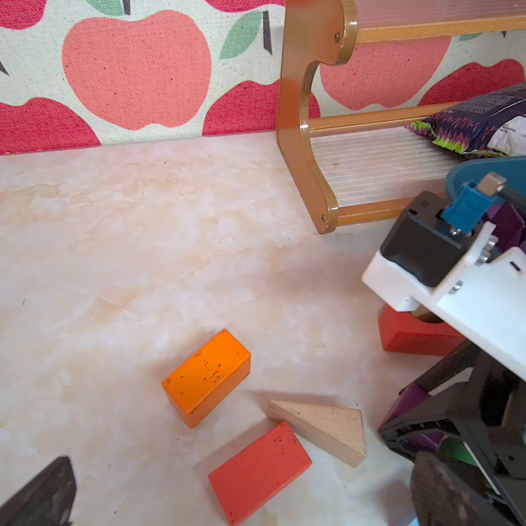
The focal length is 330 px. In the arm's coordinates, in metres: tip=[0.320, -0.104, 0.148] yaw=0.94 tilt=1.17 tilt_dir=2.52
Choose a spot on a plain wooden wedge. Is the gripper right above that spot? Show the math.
Plain wooden wedge: pixel (322, 428)
Spot straight below the gripper: (240, 523)
Error right in the image ≈ 0.051 m
Error up in the image ≈ 0.046 m
Image right, in the arm's axes = (cos(yaw), sin(yaw)) = (cos(0.94), sin(0.94)) = (0.590, 0.808)
Image up, in the arm's axes = (-sin(yaw), cos(yaw)) = (-0.808, 0.590)
Move = error right × image right + error up × image up = 0.051 × (0.590, 0.808) + 0.046 × (-0.808, 0.590) = (-0.007, 0.068) m
Target = tip + move = (0.320, -0.104) + (-0.007, 0.068) = (0.313, -0.036) m
Length of the move = √((-0.007)² + 0.068²) = 0.068 m
Lined up (within 0.02 m)? 0.068 ≥ 0.02, so no
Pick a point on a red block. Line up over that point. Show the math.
Red block: pixel (258, 471)
Spot straight below the gripper: (240, 523)
Error right in the image ≈ 0.011 m
Error up in the image ≈ 0.025 m
Image right, in the arm's axes = (cos(yaw), sin(yaw)) = (cos(0.94), sin(0.94)) = (0.590, 0.808)
Image up, in the arm's axes = (-sin(yaw), cos(yaw)) = (-0.808, 0.590)
Move = error right × image right + error up × image up = 0.011 × (0.590, 0.808) + 0.025 × (-0.808, 0.590) = (-0.014, 0.024) m
Target = tip + move = (0.320, -0.104) + (-0.014, 0.024) = (0.306, -0.080) m
Length of the move = √((-0.014)² + 0.024²) = 0.028 m
Lined up to begin with (within 0.02 m)? 0.028 ≥ 0.02, so no
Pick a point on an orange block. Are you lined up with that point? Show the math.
Orange block: pixel (206, 376)
Spot straight below the gripper: (240, 523)
Error right in the image ≈ -0.023 m
Error up in the image ≈ 0.077 m
Image right, in the arm's axes = (cos(yaw), sin(yaw)) = (cos(0.94), sin(0.94)) = (0.590, 0.808)
Image up, in the arm's axes = (-sin(yaw), cos(yaw)) = (-0.808, 0.590)
Move = error right × image right + error up × image up = -0.023 × (0.590, 0.808) + 0.077 × (-0.808, 0.590) = (-0.076, 0.027) m
Target = tip + move = (0.320, -0.104) + (-0.076, 0.027) = (0.244, -0.077) m
Length of the move = √((-0.076)² + 0.027²) = 0.081 m
Lined up (within 0.02 m)? 0.081 ≥ 0.02, so no
